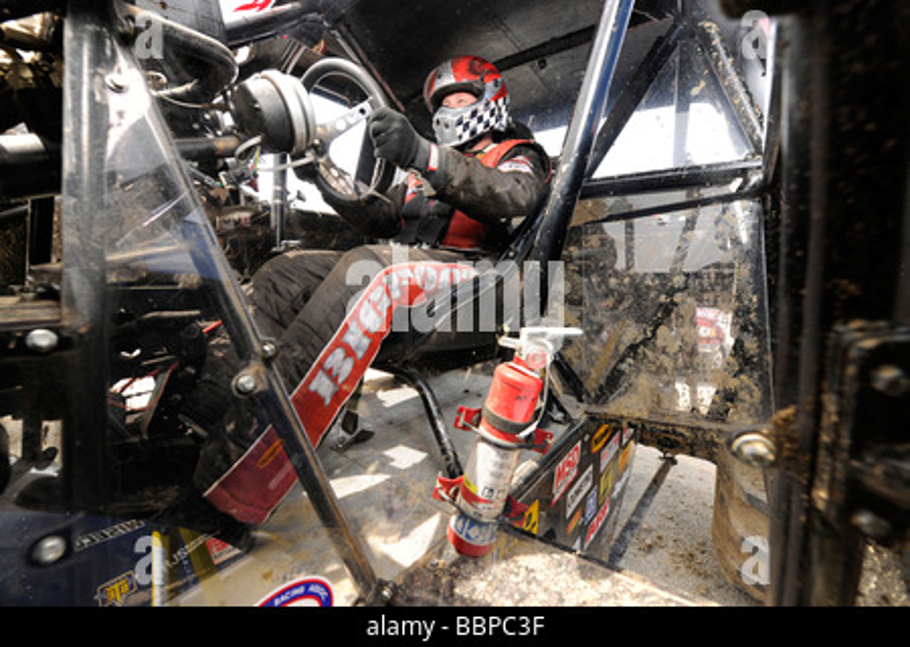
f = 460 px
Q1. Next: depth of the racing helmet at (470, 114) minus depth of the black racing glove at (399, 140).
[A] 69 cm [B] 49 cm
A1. B

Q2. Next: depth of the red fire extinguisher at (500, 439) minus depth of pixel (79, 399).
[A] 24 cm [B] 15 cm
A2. A

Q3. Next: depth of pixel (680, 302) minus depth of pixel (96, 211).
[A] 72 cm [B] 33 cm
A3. A

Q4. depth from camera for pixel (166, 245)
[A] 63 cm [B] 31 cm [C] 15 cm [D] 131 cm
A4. A

